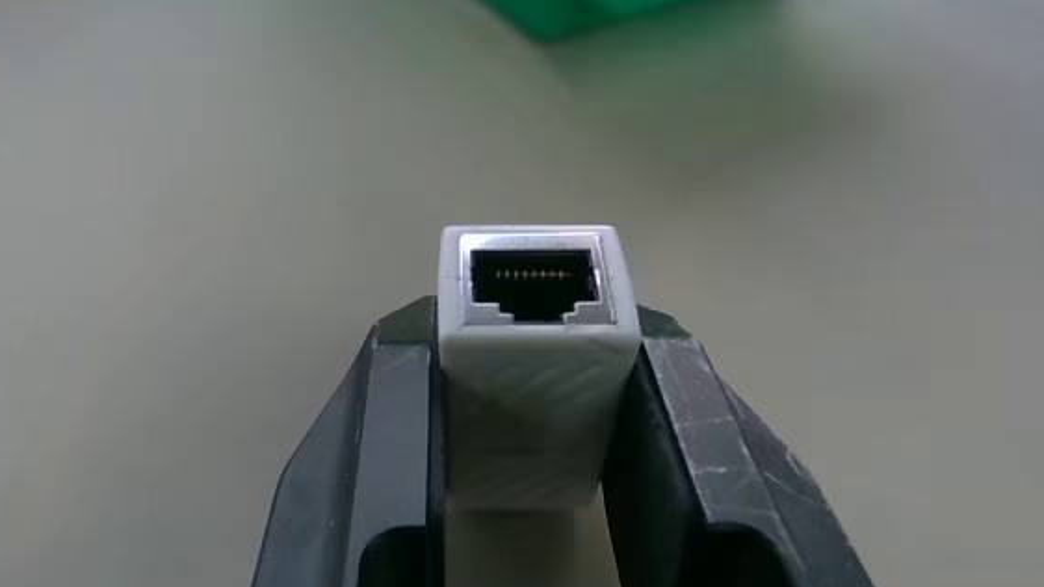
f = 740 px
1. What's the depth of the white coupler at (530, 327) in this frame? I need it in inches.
2.9 in
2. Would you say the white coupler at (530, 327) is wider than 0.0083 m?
yes
